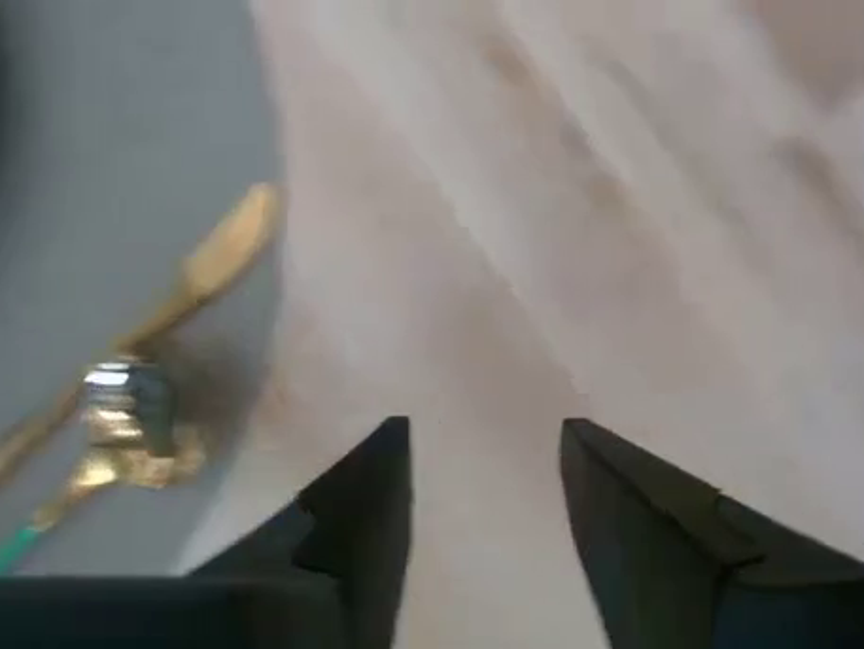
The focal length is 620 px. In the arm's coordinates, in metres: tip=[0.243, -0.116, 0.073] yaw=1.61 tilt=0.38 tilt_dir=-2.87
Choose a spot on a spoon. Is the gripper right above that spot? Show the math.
Spoon: at (95, 468)
Spot straight below the gripper: (494, 407)
Error right in the image: about -0.133 m
Error up in the image: about -0.022 m
Image right, in the arm's axes = (cos(yaw), sin(yaw)) = (cos(1.61), sin(1.61)) = (-0.039, 0.999)
Image up, in the arm's axes = (-sin(yaw), cos(yaw)) = (-0.999, -0.039)
Move = error right * image right + error up * image up = -0.133 * (-0.039, 0.999) + (-0.022) * (-0.999, -0.039) = (0.027, -0.132) m
Target = tip + move = (0.243, -0.116) + (0.027, -0.132) = (0.270, -0.248) m
Distance to move = sqrt(0.027^2 + (-0.132)^2) = 0.135 m
Lined up (within 0.02 m)? 0.135 >= 0.02, so no
